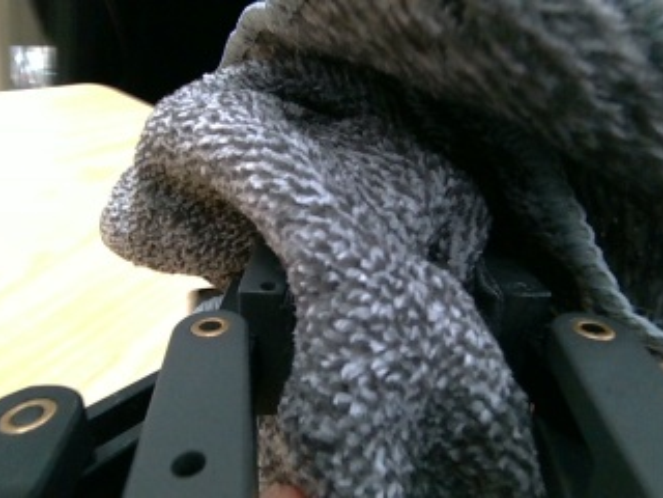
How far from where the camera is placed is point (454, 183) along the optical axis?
0.08m

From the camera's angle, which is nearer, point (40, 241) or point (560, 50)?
point (560, 50)

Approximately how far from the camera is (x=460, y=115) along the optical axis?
85mm

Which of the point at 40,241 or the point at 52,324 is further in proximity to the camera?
the point at 40,241

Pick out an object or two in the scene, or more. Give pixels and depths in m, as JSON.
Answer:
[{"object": "grey cloth", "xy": [386, 239], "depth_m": 0.073}]

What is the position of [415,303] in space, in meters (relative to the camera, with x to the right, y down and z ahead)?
(0.013, 0.009, 0.070)

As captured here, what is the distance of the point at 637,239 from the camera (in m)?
0.09

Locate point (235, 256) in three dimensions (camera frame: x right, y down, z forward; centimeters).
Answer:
(-2.2, 0.2, 10.4)

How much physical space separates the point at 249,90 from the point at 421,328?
57mm

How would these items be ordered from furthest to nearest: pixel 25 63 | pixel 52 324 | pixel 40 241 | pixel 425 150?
pixel 25 63 → pixel 40 241 → pixel 52 324 → pixel 425 150

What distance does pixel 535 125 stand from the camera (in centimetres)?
7.6

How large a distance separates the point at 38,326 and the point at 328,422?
23.8 centimetres

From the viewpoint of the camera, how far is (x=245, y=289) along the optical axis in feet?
0.26

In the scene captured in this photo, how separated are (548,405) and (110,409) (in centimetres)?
7.1

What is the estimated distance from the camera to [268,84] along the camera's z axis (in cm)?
9.1

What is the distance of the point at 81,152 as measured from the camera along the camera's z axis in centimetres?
41.4

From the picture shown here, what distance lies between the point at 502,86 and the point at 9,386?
0.24 meters

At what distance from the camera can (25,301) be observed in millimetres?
253
